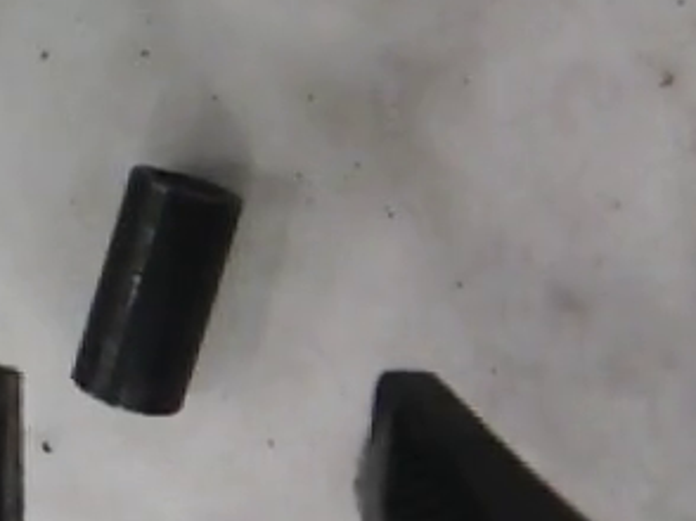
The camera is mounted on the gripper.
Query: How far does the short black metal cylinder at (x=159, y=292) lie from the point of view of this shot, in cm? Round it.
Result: 17 cm
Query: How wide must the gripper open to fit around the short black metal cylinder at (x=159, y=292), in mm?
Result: 18 mm
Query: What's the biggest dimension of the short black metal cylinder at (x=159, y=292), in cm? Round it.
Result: 4 cm
